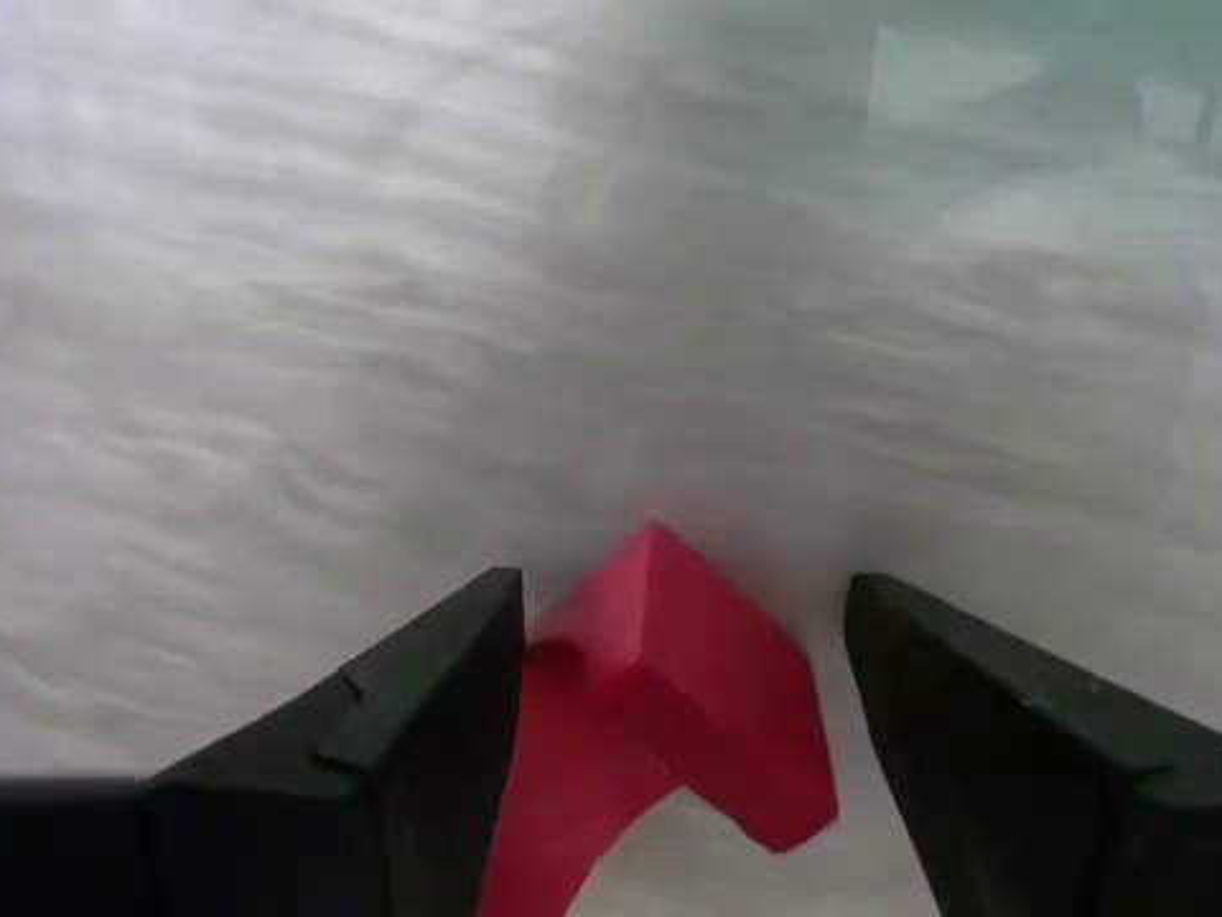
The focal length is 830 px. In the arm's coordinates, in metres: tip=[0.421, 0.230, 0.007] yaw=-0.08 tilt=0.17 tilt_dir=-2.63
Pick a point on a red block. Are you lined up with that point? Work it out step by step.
Red block: at (663, 689)
Where the gripper would land: (702, 600)
Error right in the picture ≈ -0.002 m
Error up in the picture ≈ 0.004 m
Picture right, in the arm's axes = (cos(yaw), sin(yaw)) = (cos(-0.08), sin(-0.08)) = (0.997, -0.080)
Picture up, in the arm's axes = (-sin(yaw), cos(yaw)) = (0.080, 0.997)
Move = error right × picture right + error up × picture up = -0.002 × (0.997, -0.080) + 0.004 × (0.080, 0.997) = (-0.002, 0.004) m
Target = tip + move = (0.421, 0.230) + (-0.002, 0.004) = (0.419, 0.234) m
Distance to move = √((-0.002)² + 0.004²) = 0.004 m
Lined up (within 0.02 m)? 0.004 < 0.02, so yes
